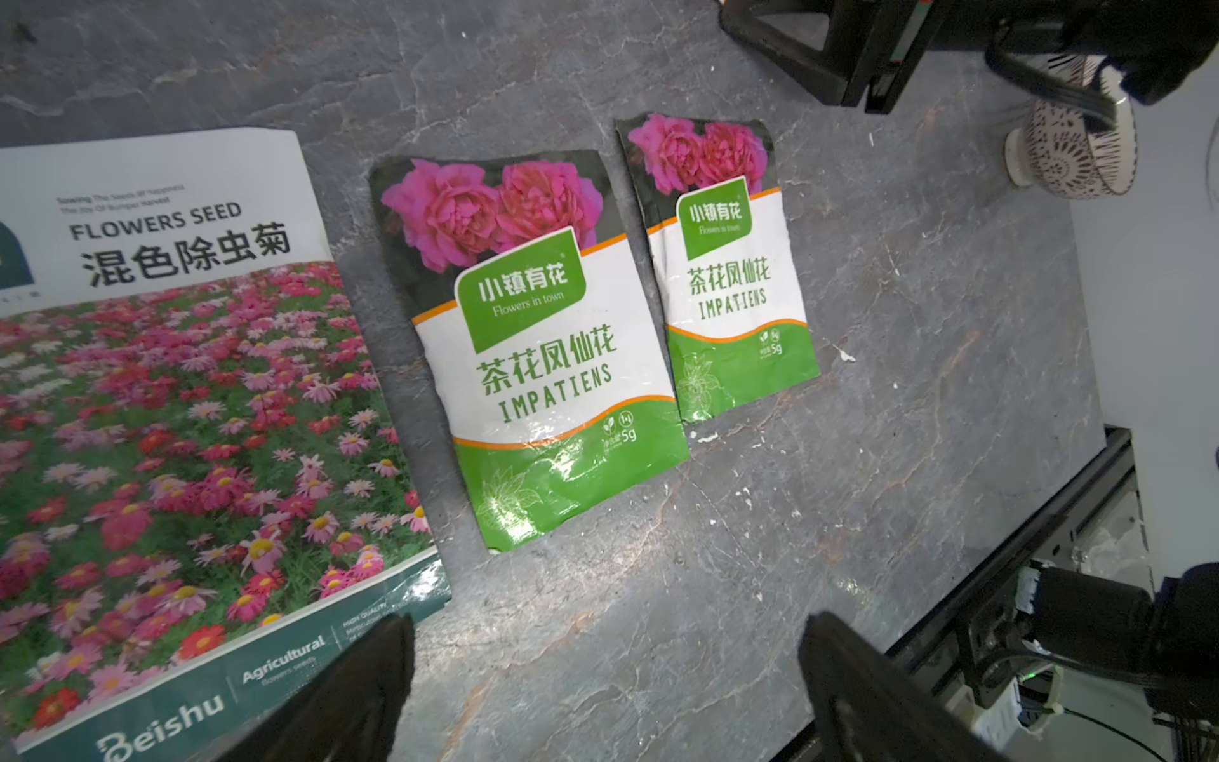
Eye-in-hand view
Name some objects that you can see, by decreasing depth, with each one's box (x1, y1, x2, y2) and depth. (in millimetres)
- white patterned cup: [1004, 56, 1136, 199], 346 mm
- large flower seed bag: [616, 113, 819, 422], 229 mm
- large flower seed bag: [370, 151, 689, 551], 178 mm
- large flower seed bag: [0, 128, 450, 762], 134 mm

